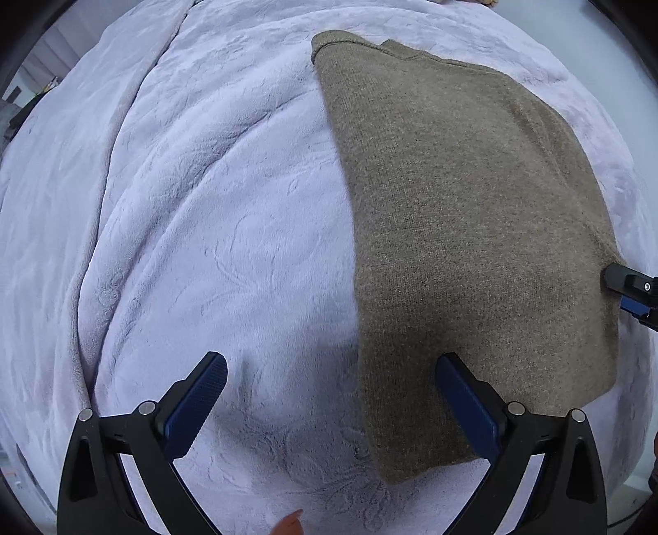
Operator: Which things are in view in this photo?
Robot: Folded brown garment, pale blanket, black-and-blue grippers, fingertip
Operator: Checking: how far is point 402,399 from my camera right now? I need it in inches. A rough figure will do.
Robot: Around 4 inches
Operator: Of the folded sweater located at 452,205 and the spot located at 206,205, is the latter farther from the camera? (yes/no)
Robot: Yes
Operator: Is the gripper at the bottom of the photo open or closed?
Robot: Open
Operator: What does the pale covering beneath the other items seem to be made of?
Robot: It seems to be made of a soft, plush fabric with an embossed pattern.
